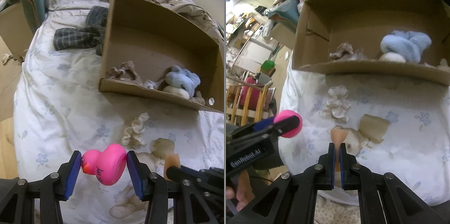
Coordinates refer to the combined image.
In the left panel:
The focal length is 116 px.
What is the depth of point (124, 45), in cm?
21.6
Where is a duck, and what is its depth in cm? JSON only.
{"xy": [105, 166], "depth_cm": 9.5}
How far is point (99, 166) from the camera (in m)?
0.097
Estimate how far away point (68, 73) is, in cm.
22.0
